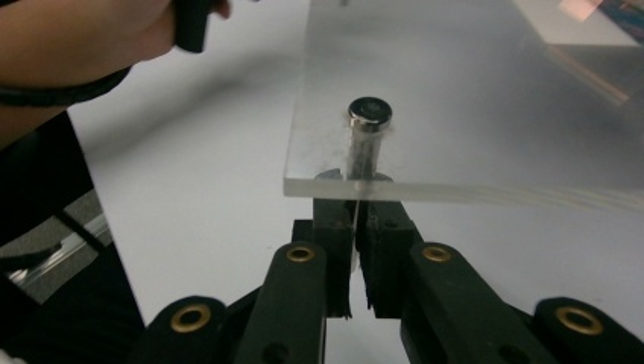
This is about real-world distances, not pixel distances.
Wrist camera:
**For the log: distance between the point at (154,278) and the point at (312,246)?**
It comes to 14.1 centimeters.

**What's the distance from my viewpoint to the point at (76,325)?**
It's 31.2 centimeters away.

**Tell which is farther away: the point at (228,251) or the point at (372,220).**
The point at (228,251) is farther.

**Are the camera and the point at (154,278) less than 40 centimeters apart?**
Yes

